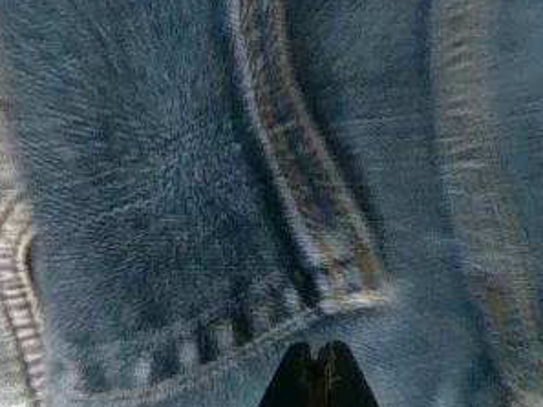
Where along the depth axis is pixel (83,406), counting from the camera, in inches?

About 7.2 in.

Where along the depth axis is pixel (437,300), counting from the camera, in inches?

About 7.3 in.

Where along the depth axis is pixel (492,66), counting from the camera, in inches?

About 6.6 in.

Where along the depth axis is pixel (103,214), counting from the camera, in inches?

About 6.8 in.

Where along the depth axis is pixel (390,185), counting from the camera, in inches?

About 6.9 in.

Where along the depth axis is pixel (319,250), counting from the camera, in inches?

About 6.9 in.

